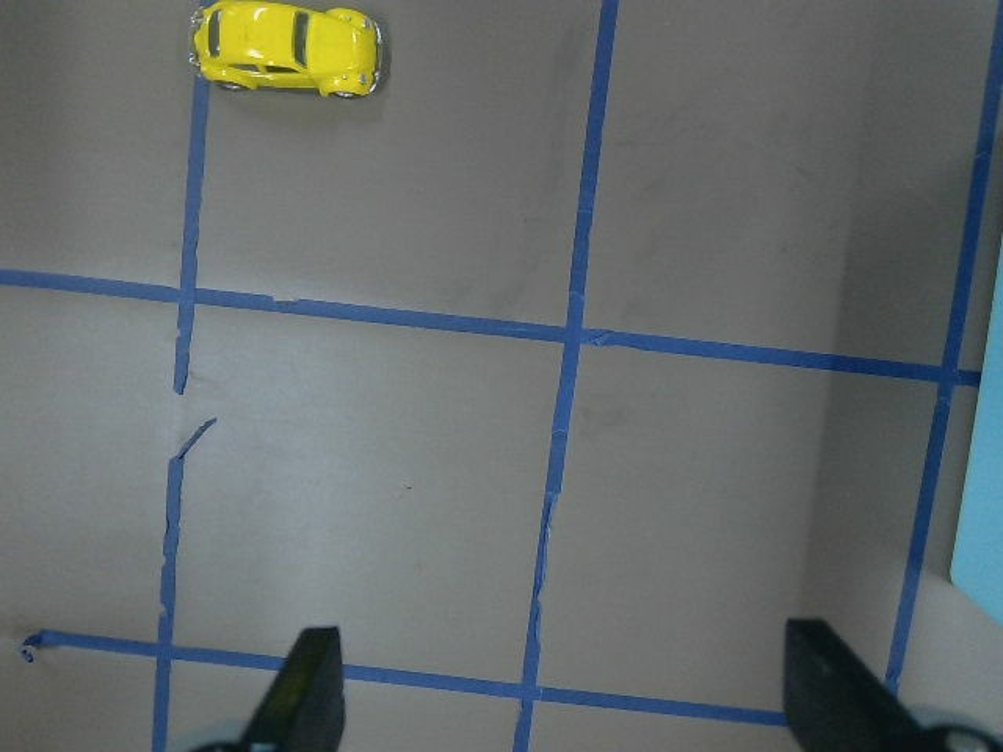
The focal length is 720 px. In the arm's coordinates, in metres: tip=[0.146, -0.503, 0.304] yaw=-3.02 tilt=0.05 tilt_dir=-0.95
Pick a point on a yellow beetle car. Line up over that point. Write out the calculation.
Yellow beetle car: at (248, 46)
Where the gripper would land: (538, 444)
Offset right in the picture ≈ -0.163 m
Offset up in the picture ≈ 0.235 m
Picture right, in the arm's axes = (cos(yaw), sin(yaw)) = (cos(-3.02), sin(-3.02)) = (-0.993, -0.121)
Picture up, in the arm's axes = (-sin(yaw), cos(yaw)) = (0.121, -0.993)
Move = offset right × picture right + offset up × picture up = -0.163 × (-0.993, -0.121) + 0.235 × (0.121, -0.993) = (0.190, -0.214) m
Goal = tip + move = (0.146, -0.503) + (0.190, -0.214) = (0.336, -0.717) m
Length of the move = √(0.190² + (-0.214)²) = 0.286 m
Lined up before the move (within 0.02 m)? 0.286 ≥ 0.02, so no
